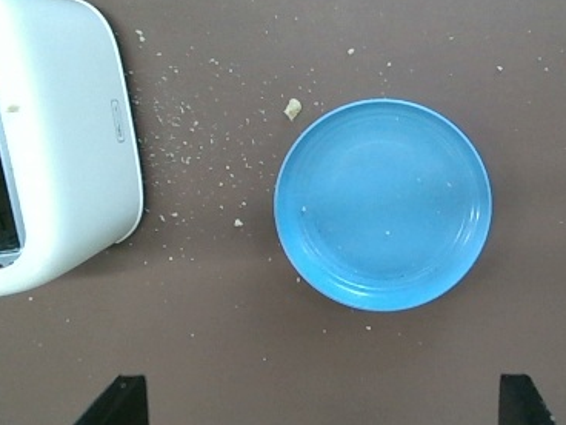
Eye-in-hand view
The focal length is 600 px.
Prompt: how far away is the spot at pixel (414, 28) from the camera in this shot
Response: 20.3 inches

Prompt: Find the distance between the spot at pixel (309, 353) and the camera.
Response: 23.9 inches

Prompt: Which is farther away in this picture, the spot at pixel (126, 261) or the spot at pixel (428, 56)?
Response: The spot at pixel (126, 261)

